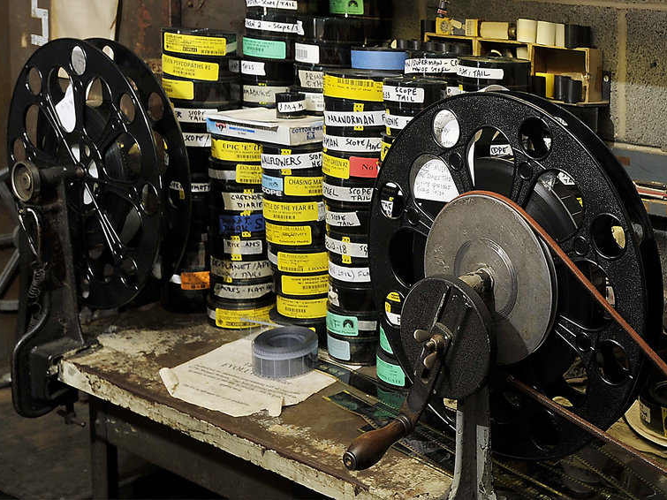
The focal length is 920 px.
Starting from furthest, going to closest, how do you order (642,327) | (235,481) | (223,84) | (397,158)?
(223,84) > (235,481) > (397,158) > (642,327)

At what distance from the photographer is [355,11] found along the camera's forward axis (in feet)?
7.43

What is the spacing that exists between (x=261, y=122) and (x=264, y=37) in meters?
0.30

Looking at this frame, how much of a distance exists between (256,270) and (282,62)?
49 cm

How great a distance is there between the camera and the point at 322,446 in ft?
5.12

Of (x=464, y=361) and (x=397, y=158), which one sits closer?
(x=464, y=361)

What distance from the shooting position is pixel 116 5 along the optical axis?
96.4 inches

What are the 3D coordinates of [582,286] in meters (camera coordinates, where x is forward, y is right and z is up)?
(1.26, 0.34, -0.05)

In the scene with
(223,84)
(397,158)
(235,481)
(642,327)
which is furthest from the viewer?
(223,84)

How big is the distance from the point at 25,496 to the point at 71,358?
25.4 inches

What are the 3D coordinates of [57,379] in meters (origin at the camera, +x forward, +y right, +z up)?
(1.95, -0.58, -0.27)

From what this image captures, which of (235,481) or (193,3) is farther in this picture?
(193,3)

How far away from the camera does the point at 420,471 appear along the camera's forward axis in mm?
1479

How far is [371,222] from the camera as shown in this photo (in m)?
1.54

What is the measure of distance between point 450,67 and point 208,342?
2.55 feet

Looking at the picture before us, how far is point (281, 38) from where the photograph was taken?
2103 millimetres

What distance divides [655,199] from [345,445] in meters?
0.84

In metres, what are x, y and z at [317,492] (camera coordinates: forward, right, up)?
(1.60, -0.03, -0.42)

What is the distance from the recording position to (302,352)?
1.81 metres

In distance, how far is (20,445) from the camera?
258cm

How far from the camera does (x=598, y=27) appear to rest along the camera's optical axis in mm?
2044

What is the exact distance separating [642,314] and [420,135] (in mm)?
431

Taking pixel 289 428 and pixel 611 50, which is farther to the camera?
pixel 611 50
